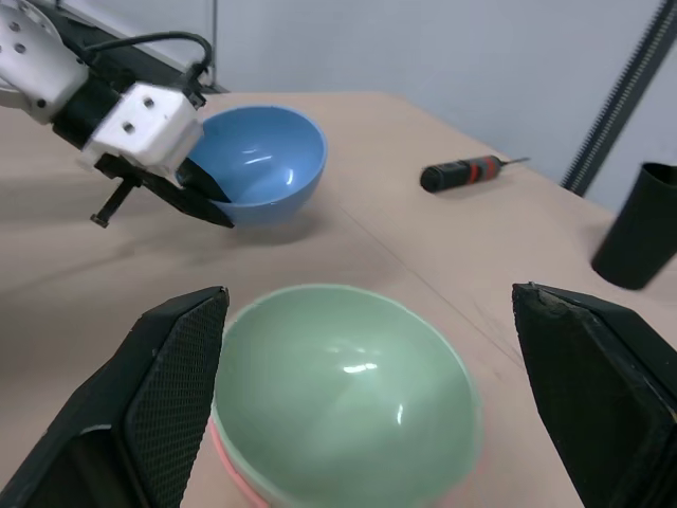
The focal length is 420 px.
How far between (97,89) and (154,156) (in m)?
0.081

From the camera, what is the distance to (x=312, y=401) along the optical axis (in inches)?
10.14

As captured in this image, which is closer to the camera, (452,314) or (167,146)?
(167,146)

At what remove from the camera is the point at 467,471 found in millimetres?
185

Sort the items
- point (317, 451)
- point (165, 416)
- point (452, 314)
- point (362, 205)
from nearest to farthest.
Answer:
point (165, 416), point (317, 451), point (452, 314), point (362, 205)

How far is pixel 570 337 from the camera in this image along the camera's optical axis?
0.075 meters

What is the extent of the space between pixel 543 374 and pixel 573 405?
0.038 feet

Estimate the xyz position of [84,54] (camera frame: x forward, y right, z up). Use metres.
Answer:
(0.283, -0.171, 0.137)

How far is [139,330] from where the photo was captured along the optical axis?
0.237ft

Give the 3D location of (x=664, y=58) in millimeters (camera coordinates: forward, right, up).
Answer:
(716, 576, 339)

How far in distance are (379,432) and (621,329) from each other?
0.675ft

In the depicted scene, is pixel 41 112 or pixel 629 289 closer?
pixel 41 112

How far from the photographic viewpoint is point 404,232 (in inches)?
18.43

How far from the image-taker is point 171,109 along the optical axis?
25.0 cm

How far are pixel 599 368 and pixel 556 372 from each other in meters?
0.013

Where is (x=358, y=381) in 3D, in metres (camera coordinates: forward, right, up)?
(0.271, 0.016, -0.083)

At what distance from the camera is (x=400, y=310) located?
0.268 m

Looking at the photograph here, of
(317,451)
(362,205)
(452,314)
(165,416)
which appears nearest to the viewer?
(165,416)

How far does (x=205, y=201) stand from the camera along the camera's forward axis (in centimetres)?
33.0

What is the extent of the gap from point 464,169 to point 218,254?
345 mm

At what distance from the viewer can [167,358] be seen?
0.067 metres

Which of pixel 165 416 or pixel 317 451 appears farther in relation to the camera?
pixel 317 451

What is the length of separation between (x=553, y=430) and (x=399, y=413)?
0.188m
